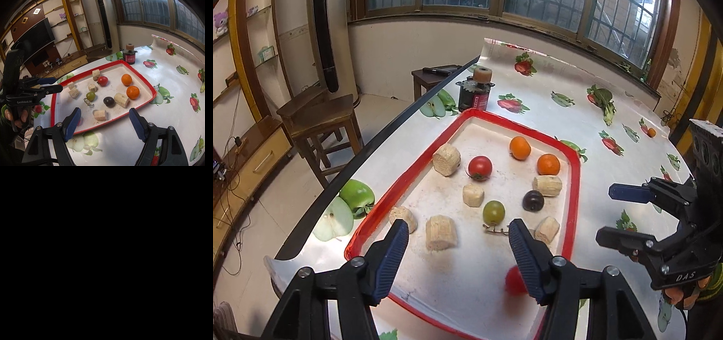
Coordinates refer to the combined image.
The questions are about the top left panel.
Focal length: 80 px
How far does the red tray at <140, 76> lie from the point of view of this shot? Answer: 23 centimetres
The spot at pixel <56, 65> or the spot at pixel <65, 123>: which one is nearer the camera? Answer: the spot at pixel <65, 123>
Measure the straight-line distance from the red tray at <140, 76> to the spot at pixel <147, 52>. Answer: 28 centimetres
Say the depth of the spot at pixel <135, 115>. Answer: 9 centimetres
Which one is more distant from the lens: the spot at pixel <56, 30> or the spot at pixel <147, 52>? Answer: the spot at pixel <56, 30>
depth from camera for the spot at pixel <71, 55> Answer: 172 centimetres
